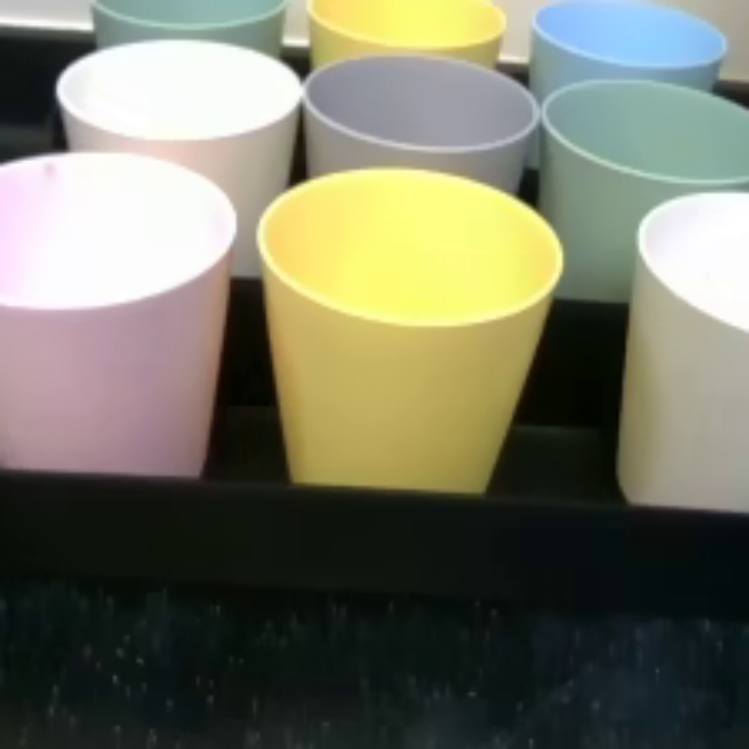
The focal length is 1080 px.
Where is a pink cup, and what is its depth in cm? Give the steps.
Location: (68, 244)
Opposite edges: (63, 467), (78, 154)
Apparent span = √((78 - 63)² + (467 - 154)²) = 313 px
Actual span ≈ 8.6 cm
Distance from the camera = focal length × actual span / apparent span = 1080 × 8.6 / 313 = 29.7 cm
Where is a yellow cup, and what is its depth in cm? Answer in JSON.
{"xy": [407, 251], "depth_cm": 32.4}
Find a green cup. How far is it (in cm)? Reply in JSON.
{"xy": [654, 141], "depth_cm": 40.5}
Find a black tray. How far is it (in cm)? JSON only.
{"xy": [540, 544], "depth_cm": 27.8}
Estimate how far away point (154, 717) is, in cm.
25.8
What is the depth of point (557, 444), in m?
0.356
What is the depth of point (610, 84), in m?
0.401
